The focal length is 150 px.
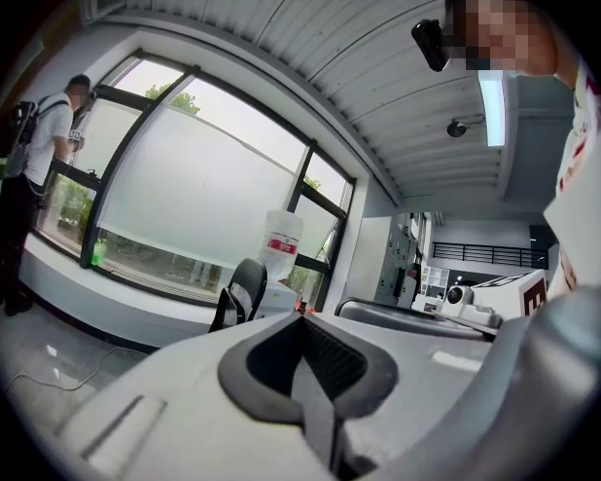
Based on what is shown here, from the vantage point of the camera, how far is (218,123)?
1.075 metres

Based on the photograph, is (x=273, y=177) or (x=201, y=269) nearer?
(x=201, y=269)

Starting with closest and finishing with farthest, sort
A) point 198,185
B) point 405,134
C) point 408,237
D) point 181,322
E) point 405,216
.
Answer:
point 181,322 → point 198,185 → point 405,134 → point 408,237 → point 405,216

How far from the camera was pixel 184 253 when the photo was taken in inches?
40.78

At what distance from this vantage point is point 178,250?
3.304 ft

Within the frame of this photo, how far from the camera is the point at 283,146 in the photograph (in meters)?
1.495

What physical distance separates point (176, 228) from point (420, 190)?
3.465 m

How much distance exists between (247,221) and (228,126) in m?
0.972

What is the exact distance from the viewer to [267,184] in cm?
142.1

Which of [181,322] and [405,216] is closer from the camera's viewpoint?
[181,322]

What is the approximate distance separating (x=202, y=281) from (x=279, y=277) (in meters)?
0.825

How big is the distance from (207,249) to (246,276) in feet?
2.066

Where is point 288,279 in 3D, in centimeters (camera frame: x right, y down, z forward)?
(-14.3, 46.5, 169.8)

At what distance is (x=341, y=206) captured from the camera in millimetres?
2103

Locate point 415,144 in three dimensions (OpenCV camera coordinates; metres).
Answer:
(1.474, -1.231, 1.404)

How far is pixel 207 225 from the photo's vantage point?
44.61 inches

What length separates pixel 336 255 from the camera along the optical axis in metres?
1.947

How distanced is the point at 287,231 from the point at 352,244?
1.215 m

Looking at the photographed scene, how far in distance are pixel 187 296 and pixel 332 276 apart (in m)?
1.629

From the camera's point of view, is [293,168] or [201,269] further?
[293,168]

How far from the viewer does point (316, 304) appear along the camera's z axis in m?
1.873

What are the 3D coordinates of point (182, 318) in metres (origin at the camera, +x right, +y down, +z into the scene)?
(-0.800, 0.531, 0.771)

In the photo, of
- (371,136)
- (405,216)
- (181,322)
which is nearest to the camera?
(181,322)
